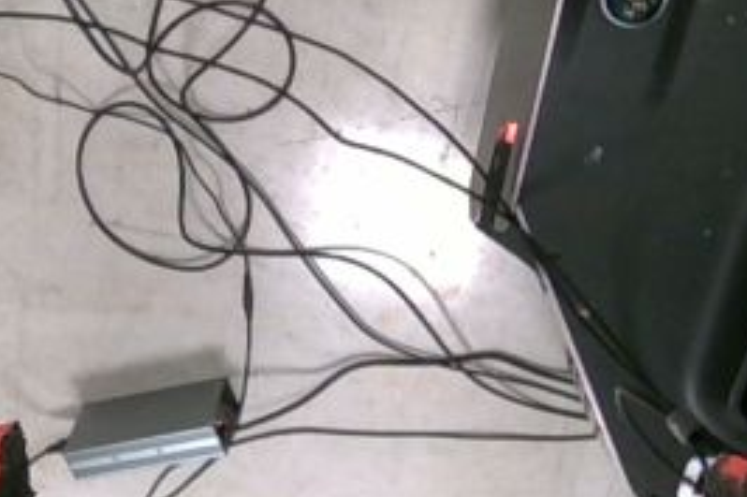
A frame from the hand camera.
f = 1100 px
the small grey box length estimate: 23 centimetres
